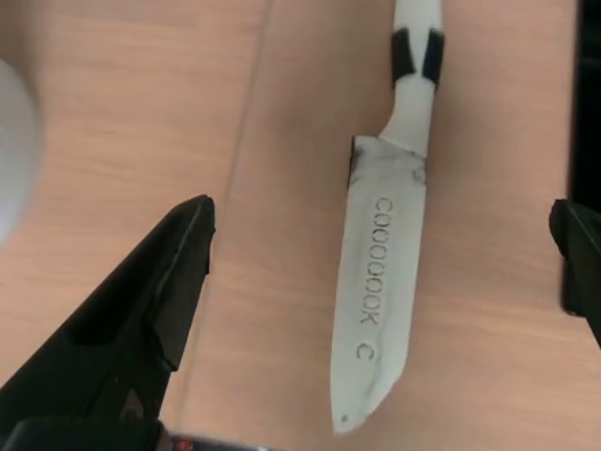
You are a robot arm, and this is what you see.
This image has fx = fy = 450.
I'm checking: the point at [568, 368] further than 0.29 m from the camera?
no
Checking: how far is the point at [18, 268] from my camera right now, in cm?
27.7 cm
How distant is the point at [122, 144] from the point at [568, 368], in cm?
28.9 cm
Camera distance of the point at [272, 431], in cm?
23.7 cm
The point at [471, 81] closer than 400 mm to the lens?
yes
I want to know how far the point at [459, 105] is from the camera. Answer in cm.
25.7 cm
